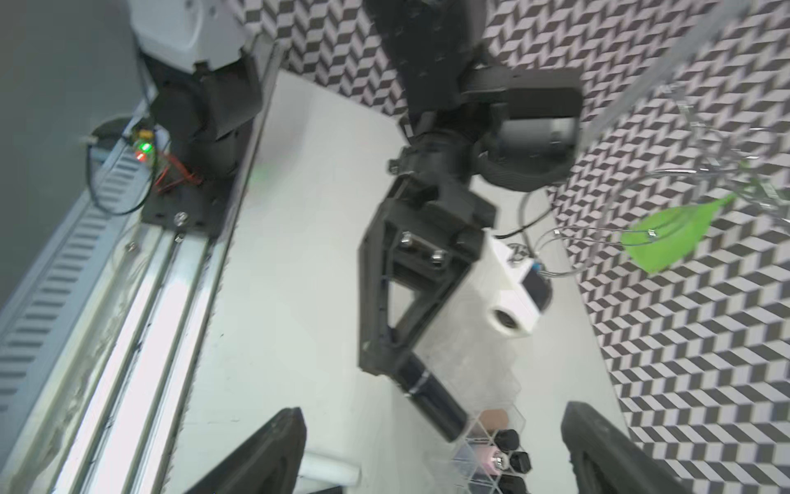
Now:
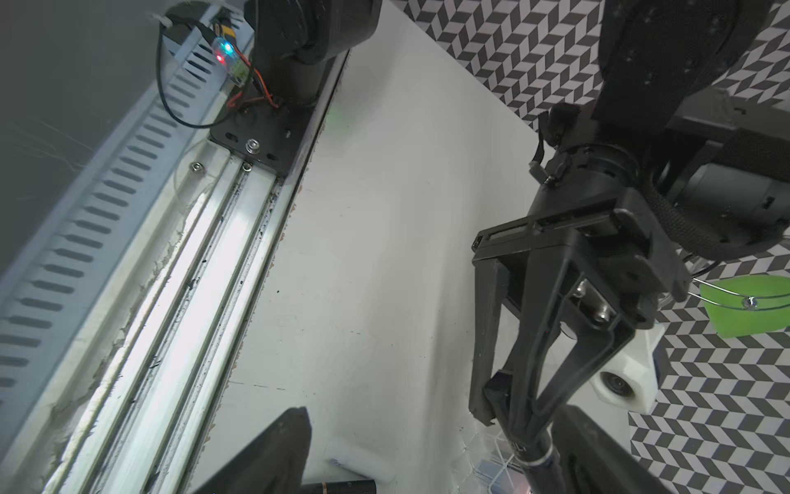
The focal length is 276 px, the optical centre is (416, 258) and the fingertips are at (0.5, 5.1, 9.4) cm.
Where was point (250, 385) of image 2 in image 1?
[204, 423]
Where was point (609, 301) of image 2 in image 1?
[437, 243]
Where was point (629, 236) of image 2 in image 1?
[429, 189]
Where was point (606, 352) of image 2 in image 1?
[449, 284]
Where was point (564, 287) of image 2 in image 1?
[387, 242]
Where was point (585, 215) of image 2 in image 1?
[399, 185]
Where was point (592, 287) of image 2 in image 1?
[416, 237]
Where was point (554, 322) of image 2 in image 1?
[387, 270]
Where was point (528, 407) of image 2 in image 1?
[382, 343]
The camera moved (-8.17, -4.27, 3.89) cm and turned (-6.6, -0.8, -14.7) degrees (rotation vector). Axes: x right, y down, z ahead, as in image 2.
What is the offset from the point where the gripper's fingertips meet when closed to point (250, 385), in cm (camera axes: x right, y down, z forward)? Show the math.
Match in image 1: (204, 423)
Lens distortion: small
With the camera's turn undone = (204, 423) rotated by (6.6, 0.8, 14.7) degrees = (191, 328)
Disparity in x = 191 − 250 = -59 px
Pixels from centre = 191 − 416 = -225 px
Depth = (focal length × move right − pixels from centre × move ahead) / disparity = (276 × (-8.17) − (-225) × 3.89) / (-59) = (-2254.92 − (-875.25)) / (-59) = -1379.67 / (-59) = 23.4 cm
Right of the camera ≈ -14.2 cm
Down from the camera ≈ 10.0 cm
Offset = (right, down, depth) − fingertips = (-14.2, 10.0, 23.4) − (0.5, 5.1, 9.4) = (-14.7, 4.9, 14.0) cm
Would closing now pinch that exact spot? no
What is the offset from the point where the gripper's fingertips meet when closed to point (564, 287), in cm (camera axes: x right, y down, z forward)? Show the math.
Match in image 1: (387, 242)
Lens distortion: small
With the camera's turn undone = (387, 242) rotated by (6.6, 0.8, 14.7) degrees = (400, 204)
Disparity in x = 400 − 564 = -164 px
Pixels from centre = 400 − 416 = -16 px
Depth = (focal length × move right − pixels from centre × move ahead) / disparity = (276 × (-8.17) − (-16) × 3.89) / (-164) = (-2254.92 − (-62.24)) / (-164) = -2192.68 / (-164) = 13.4 cm
Right of the camera ≈ 7.1 cm
Down from the camera ≈ 1.2 cm
Offset = (right, down, depth) − fingertips = (7.1, 1.2, 13.4) − (0.5, 5.1, 9.4) = (6.6, -3.9, 4.0) cm
Would closing now pinch that exact spot? no
